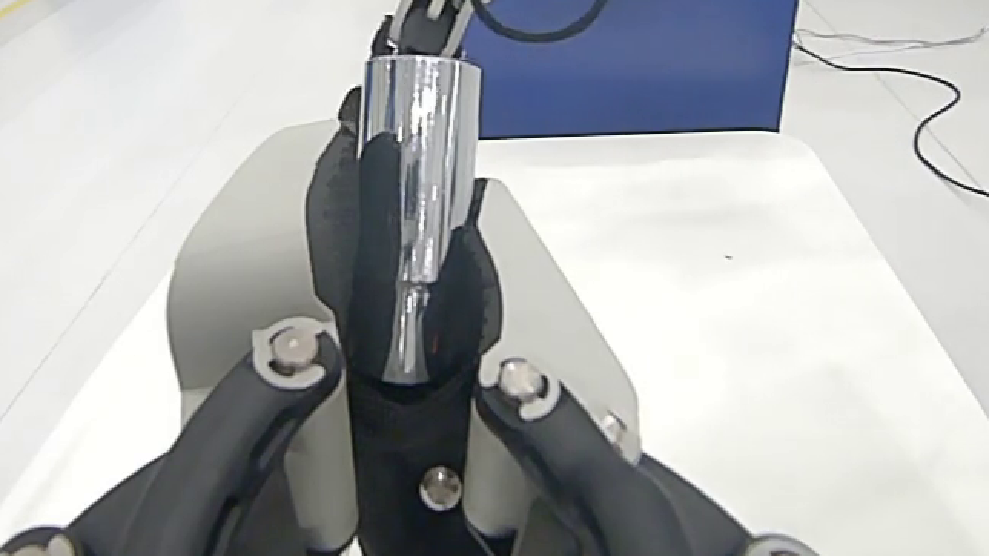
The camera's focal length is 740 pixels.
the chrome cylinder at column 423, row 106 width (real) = 18mm
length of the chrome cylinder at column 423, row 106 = 54mm
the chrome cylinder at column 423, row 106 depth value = 123mm
